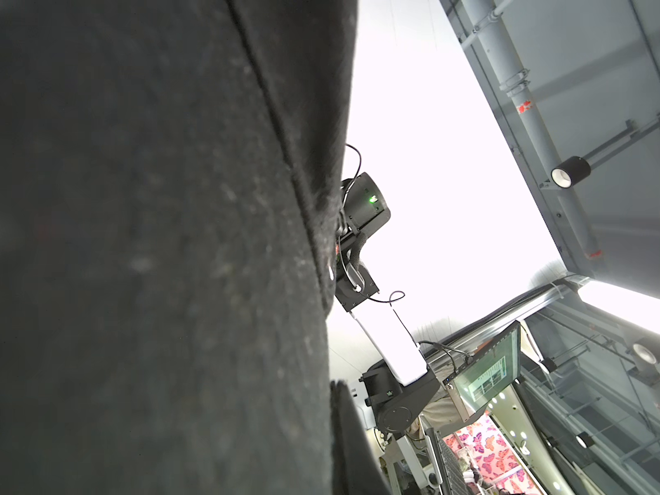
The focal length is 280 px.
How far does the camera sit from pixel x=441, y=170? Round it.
74 centimeters
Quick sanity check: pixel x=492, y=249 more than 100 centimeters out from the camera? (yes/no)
no
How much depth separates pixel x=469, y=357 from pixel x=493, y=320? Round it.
15 centimeters
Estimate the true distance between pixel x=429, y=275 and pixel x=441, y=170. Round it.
27 centimeters
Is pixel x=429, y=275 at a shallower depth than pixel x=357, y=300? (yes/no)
no
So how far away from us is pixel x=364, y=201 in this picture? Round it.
35 centimeters
